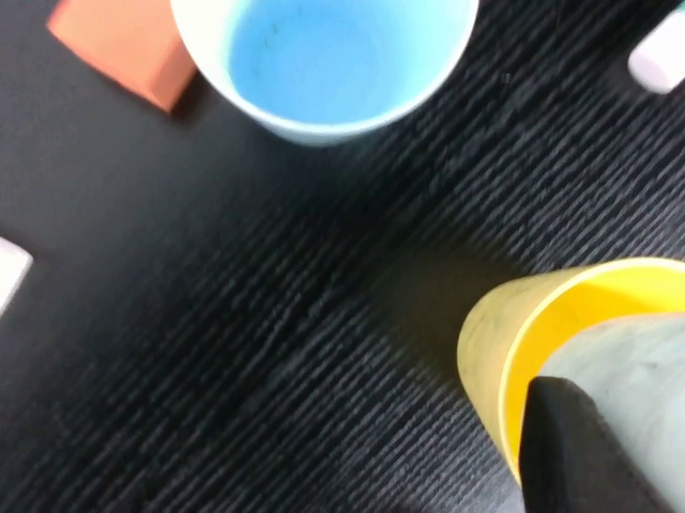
> Are the camera and the orange block at (122, 47) less than 10 cm apart? Yes or no?
no
> The spot at (332, 335) is how far from the camera? Answer in cm. Answer in a sentence.
The distance from the camera to the spot at (332, 335) is 25.5 cm.
> need distance the spot at (160, 157) to the orange block at (122, 47)
Answer in cm. Answer in a sentence.
Measured point to point, the spot at (160, 157) and the orange block at (122, 47) are 4.7 cm apart.
> Range to the spot at (160, 157)? Answer in cm. Answer in a sentence.
The depth at the spot at (160, 157) is 25.4 cm.
> What's the z-distance of the spot at (292, 387) from the camera? Answer in cm. Answer in a sentence.
The range from the camera to the spot at (292, 387) is 25.3 cm.
> If I'm looking through this camera, how far away is the spot at (471, 195)? Answer in cm. Answer in a sentence.
The camera sees the spot at (471, 195) at a depth of 26.2 cm.
> I'd like the distance from the camera to the spot at (410, 282). Answer in cm. Answer in a sentence.
The spot at (410, 282) sits 25.8 cm from the camera.
> What is the distance between the camera and the spot at (86, 477)? Answer in cm. Answer in a sentence.
The camera sees the spot at (86, 477) at a depth of 24.6 cm.
